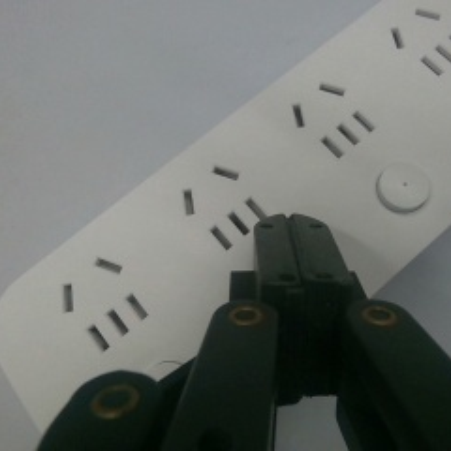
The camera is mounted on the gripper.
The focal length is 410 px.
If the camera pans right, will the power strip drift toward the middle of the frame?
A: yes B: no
A: yes
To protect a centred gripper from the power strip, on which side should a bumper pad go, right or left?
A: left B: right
B: right
